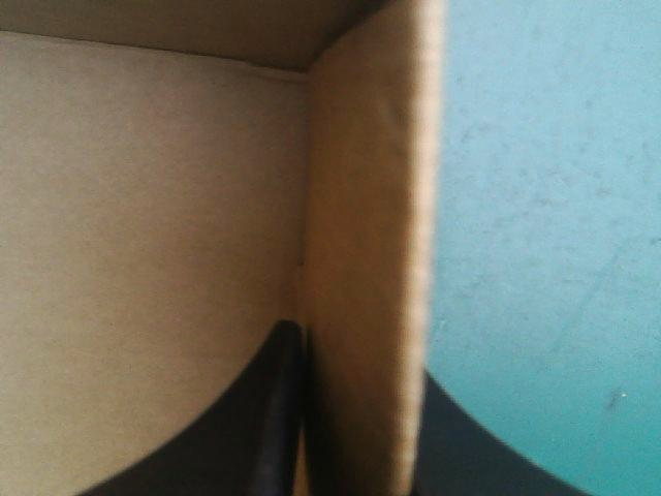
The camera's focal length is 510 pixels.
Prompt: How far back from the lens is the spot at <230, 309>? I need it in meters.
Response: 0.159

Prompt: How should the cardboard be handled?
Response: Grip its wall gently so that it doesn't bend or crush.

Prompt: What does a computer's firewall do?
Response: It filters network traffic to block unwanted connections.

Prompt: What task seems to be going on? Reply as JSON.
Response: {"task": "gripping the side wall of a cardboard box"}

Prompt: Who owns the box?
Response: Can't tell from the photo.

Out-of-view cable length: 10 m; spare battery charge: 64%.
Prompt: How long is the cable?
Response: The cable is 10 m long.

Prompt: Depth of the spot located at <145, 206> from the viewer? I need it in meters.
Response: 0.151

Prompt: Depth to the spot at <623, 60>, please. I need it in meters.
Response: 0.159

